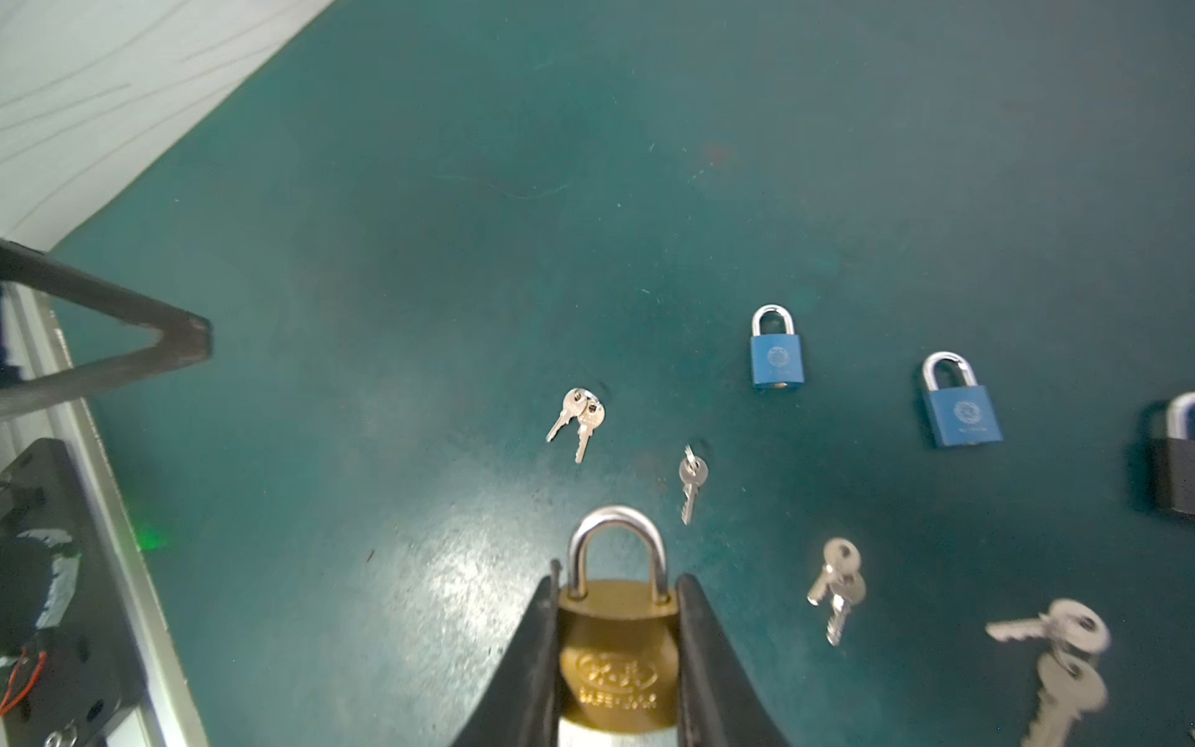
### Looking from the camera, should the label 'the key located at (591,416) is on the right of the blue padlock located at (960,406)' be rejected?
Yes

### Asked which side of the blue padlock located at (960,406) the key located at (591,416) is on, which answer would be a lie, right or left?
Right

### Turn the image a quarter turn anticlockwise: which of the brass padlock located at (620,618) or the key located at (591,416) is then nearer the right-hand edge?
The brass padlock

